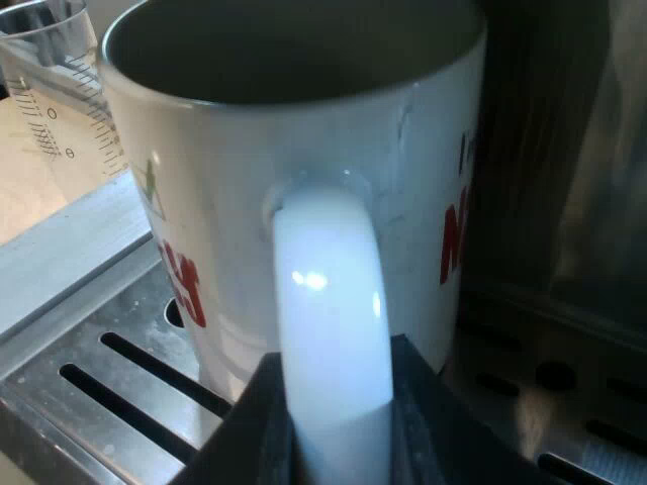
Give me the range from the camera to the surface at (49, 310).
8.7 in
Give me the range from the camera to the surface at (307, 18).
6.4 in
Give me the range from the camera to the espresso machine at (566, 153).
6.1 in
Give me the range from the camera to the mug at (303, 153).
4.2 in
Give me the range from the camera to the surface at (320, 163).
4.3 in
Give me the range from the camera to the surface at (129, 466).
6.5 in
